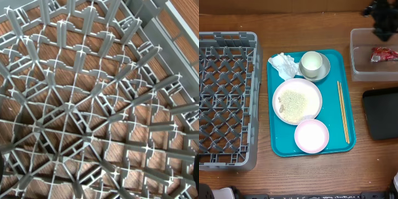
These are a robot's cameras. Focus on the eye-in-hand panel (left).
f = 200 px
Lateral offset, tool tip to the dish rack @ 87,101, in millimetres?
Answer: Left 21 mm
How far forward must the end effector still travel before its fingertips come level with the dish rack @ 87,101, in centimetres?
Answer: 23 cm
